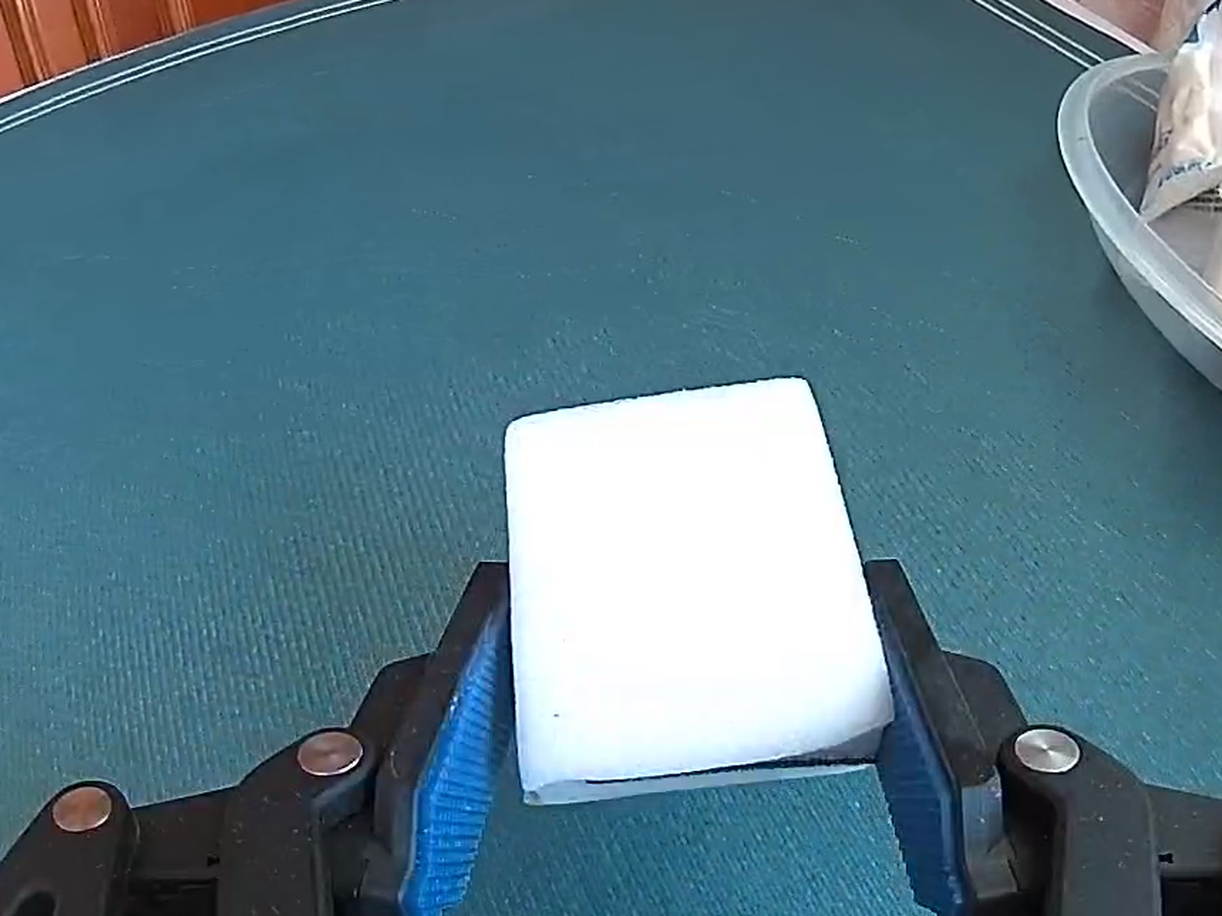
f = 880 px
Q: Grasp planning: width of the white sponge block located at (x=684, y=565)?
A) 90 mm
B) 44 mm
C) 181 mm
D) 367 mm
A: B
Q: Identify the one closer to the camera: the bowl located at (x=1111, y=110) or the white sponge block located at (x=684, y=565).
A) the bowl
B) the white sponge block
A: B
